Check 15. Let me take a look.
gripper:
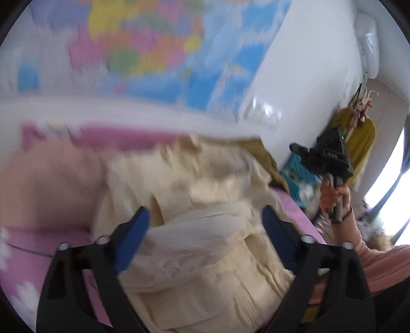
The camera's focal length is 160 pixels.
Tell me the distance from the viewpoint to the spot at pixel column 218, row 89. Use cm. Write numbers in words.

forty-seven centimetres

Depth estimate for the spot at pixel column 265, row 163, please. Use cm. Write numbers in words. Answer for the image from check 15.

sixty centimetres

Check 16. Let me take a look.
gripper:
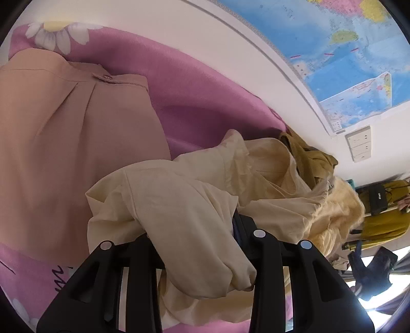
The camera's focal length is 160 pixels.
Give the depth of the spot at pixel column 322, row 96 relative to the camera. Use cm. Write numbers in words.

twenty-one centimetres

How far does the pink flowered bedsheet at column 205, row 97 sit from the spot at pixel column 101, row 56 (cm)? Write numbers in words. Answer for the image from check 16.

seventeen centimetres

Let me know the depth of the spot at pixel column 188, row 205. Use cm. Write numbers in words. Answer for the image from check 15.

twenty-nine centimetres

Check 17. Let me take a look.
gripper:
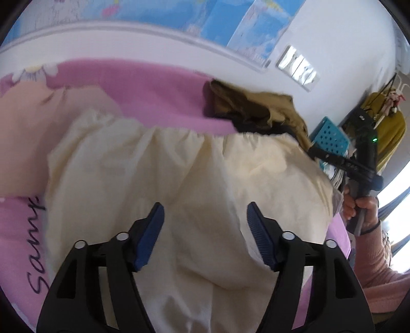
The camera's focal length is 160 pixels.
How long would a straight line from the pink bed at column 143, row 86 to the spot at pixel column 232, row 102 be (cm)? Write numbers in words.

twenty-one centimetres

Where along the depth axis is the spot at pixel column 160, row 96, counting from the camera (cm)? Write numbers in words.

thirty-three centimetres

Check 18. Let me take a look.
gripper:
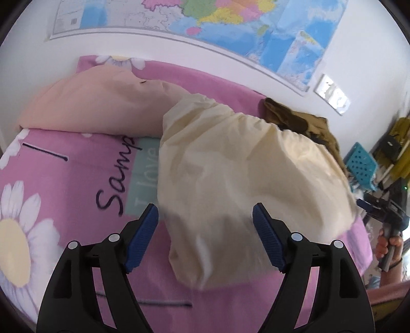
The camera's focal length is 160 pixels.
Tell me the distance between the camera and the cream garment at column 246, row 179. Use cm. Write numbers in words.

sixteen centimetres

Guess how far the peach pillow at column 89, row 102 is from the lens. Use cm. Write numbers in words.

eighteen centimetres

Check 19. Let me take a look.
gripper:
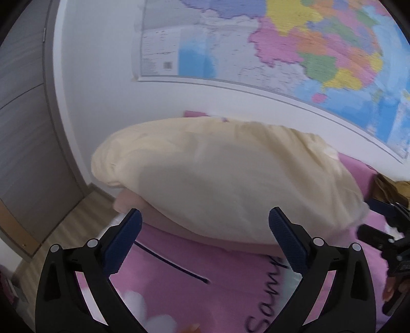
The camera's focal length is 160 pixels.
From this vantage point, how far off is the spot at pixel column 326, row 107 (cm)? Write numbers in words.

twenty-seven centimetres

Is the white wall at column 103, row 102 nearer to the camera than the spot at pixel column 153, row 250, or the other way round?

the spot at pixel column 153, row 250

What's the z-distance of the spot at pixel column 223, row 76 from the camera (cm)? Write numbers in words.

thirty-three centimetres

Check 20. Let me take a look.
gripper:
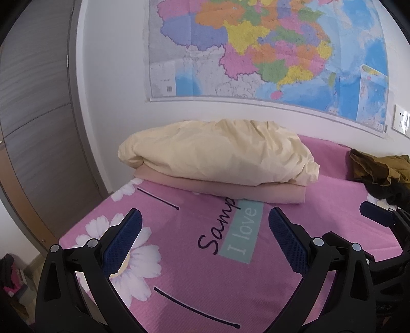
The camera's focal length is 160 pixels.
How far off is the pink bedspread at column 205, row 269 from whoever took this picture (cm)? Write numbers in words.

eighteen centimetres

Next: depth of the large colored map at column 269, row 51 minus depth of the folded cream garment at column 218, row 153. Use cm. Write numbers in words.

six centimetres

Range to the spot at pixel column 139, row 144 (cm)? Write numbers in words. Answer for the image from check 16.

fifteen centimetres

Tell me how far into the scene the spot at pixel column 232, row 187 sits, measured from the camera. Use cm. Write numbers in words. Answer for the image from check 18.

fifteen centimetres

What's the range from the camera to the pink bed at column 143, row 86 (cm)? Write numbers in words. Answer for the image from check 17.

thirty centimetres

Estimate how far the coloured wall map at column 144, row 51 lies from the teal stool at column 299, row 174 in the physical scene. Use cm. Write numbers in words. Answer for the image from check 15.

one hundred seven centimetres

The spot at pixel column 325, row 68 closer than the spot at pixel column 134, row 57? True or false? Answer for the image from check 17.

false

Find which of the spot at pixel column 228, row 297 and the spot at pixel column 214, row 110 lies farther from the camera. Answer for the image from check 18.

the spot at pixel column 214, row 110

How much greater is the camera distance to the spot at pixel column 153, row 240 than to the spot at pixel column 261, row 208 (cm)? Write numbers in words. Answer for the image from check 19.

four centimetres

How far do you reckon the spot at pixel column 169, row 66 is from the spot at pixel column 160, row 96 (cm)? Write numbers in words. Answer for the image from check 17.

seven centimetres

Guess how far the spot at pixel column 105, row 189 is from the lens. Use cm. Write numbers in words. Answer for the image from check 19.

one hundred eleven centimetres

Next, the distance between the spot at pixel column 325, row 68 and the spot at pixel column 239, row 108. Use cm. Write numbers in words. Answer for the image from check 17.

forty-eight centimetres

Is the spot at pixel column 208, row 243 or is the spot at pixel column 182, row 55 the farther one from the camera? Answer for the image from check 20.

the spot at pixel column 182, row 55

